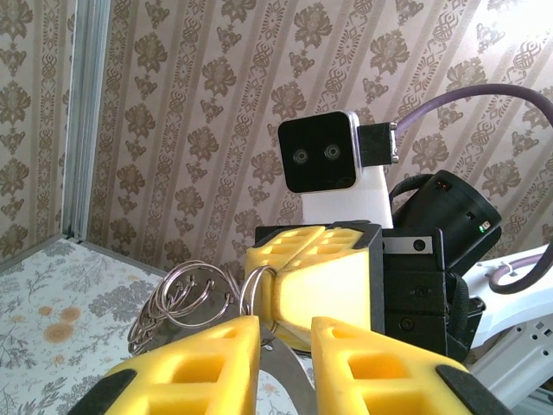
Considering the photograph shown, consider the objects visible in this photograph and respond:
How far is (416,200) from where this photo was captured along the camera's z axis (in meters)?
0.239

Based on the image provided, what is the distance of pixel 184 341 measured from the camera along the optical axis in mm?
76

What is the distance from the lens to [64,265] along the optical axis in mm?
671

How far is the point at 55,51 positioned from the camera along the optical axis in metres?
0.598

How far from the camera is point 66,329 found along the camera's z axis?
54.6 centimetres

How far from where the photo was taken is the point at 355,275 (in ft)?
0.377

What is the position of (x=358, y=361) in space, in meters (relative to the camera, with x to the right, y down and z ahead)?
(0.017, 0.033, 0.072)

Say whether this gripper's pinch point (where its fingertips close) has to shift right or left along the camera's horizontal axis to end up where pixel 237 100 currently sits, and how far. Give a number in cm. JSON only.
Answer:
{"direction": "left", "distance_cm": 8.4}

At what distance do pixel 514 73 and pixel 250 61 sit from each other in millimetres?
459

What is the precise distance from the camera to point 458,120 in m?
0.603

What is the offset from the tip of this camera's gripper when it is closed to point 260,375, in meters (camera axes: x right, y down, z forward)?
(-0.035, 0.259, 0.493)

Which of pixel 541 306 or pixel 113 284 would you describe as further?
pixel 113 284

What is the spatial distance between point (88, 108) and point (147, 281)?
14.89 inches

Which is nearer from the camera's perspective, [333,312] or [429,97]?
[333,312]

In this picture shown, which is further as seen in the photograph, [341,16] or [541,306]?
[341,16]

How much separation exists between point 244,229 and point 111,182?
323 millimetres

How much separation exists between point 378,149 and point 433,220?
0.082 metres

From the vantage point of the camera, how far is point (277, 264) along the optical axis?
116 mm

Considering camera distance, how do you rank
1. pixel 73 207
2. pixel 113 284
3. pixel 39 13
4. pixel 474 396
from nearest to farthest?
1. pixel 474 396
2. pixel 39 13
3. pixel 113 284
4. pixel 73 207

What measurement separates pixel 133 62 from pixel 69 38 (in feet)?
0.370

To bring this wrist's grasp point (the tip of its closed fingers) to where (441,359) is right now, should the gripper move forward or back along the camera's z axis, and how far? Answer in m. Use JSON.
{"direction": "back", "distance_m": 0.027}

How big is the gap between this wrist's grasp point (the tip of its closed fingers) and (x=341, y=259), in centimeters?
3.3

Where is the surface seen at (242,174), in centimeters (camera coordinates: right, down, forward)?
(-7.7, -7.0, 70.2)

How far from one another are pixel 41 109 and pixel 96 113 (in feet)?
0.337

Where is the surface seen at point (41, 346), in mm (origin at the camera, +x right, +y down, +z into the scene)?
(-363, 211, 509)

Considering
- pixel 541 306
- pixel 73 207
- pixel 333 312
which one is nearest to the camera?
pixel 333 312

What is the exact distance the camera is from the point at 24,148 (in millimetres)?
609
